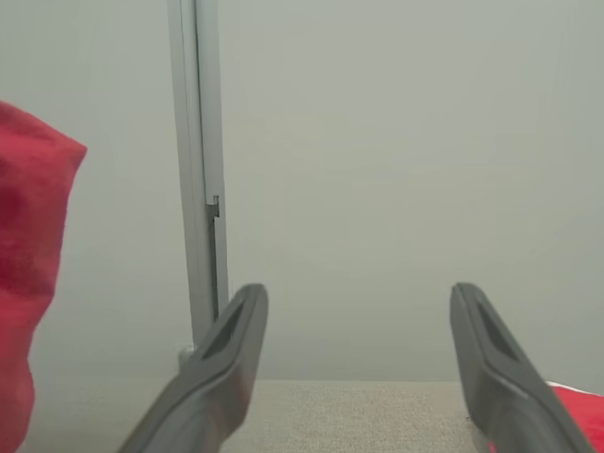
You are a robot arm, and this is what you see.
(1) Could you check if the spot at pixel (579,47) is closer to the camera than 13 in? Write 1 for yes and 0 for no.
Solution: 0
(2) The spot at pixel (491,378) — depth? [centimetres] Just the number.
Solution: 7.5
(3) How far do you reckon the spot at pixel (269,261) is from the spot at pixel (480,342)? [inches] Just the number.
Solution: 27.5
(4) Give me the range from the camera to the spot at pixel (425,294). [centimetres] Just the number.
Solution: 75.8
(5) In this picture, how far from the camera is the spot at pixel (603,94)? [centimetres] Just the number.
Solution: 66.0
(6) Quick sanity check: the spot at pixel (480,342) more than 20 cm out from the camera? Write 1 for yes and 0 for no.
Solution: 0
